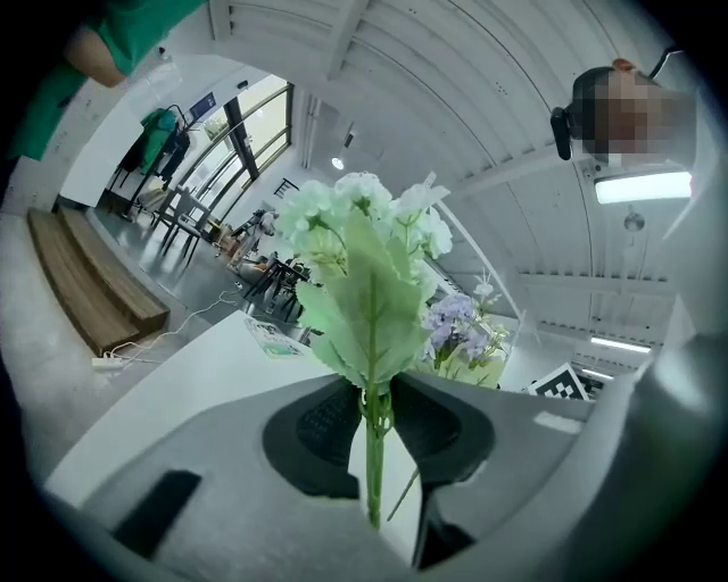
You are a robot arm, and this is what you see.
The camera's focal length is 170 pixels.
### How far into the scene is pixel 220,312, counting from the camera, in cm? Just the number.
138.0

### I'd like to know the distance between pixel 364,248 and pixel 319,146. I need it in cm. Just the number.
698.5

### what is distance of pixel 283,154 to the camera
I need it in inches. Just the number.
187.4

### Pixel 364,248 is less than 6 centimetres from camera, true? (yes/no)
No.

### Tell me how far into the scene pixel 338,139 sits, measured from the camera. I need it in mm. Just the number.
4218

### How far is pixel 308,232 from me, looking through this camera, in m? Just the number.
0.100

